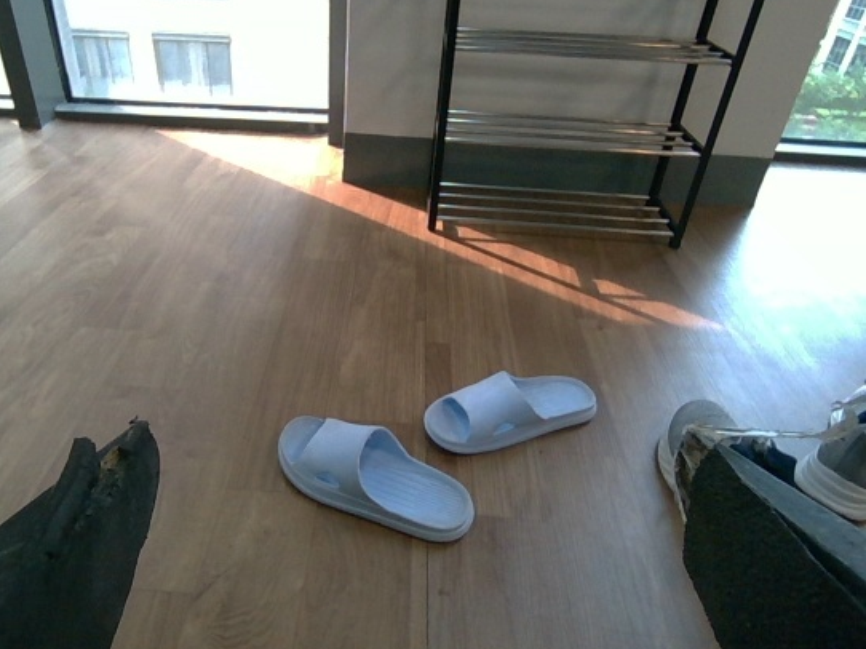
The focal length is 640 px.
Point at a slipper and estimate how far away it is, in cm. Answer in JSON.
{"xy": [352, 469], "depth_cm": 71.4}
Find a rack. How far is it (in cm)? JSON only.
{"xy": [647, 133], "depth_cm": 139.2}
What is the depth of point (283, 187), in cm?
146.5
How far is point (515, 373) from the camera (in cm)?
90.0
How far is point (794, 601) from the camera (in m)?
0.08
